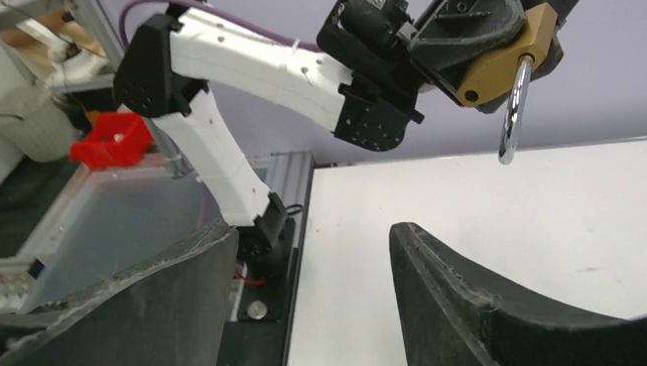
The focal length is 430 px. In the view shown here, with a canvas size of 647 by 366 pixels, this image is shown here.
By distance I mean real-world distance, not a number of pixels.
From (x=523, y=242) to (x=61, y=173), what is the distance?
2.512 metres

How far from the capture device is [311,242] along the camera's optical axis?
29.37 inches

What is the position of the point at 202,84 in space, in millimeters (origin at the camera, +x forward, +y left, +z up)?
(496, 141, 115)

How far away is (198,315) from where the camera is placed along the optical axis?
0.103 metres

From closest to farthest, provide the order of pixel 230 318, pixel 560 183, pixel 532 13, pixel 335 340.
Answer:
1. pixel 532 13
2. pixel 335 340
3. pixel 230 318
4. pixel 560 183

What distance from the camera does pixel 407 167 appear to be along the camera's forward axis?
838mm

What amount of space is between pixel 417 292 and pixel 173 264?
0.060 meters

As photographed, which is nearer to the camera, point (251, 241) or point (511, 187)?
point (251, 241)

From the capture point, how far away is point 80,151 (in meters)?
0.995

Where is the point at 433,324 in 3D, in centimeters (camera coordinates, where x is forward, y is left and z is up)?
(9.6, -2.4, -3.1)

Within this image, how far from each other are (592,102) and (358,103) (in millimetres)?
606

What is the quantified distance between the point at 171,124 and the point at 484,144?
0.614m

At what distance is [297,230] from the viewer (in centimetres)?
76.2

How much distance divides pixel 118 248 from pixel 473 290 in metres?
0.856

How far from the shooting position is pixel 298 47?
404mm

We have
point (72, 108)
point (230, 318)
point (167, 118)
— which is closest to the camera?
point (167, 118)

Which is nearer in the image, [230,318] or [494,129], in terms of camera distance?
[230,318]

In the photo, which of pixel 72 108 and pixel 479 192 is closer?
pixel 479 192

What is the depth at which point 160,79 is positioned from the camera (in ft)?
1.394

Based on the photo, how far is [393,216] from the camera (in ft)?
2.465

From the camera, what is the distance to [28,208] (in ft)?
7.281

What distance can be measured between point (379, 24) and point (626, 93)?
65.3 cm

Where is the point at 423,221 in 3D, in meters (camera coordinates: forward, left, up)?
(0.731, -0.169, -0.066)
